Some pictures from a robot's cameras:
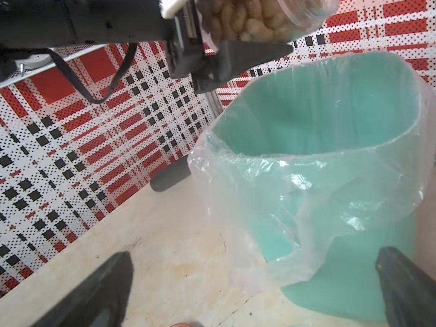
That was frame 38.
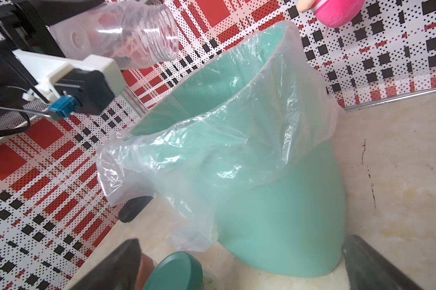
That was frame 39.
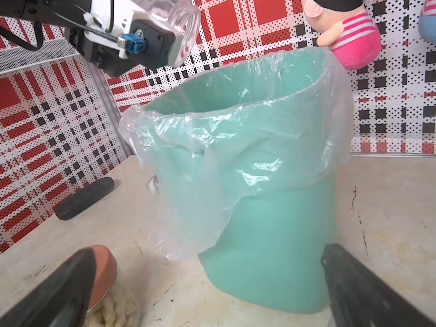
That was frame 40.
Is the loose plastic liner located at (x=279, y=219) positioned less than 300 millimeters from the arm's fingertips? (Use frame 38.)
Yes
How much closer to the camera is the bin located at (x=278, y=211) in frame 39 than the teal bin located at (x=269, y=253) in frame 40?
42 millimeters
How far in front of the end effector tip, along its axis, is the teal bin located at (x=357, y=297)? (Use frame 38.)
111 millimeters
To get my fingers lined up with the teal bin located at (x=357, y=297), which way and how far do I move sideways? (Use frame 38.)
115 millimeters to the right
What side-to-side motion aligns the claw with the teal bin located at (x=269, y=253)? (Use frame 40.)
64 millimeters to the right
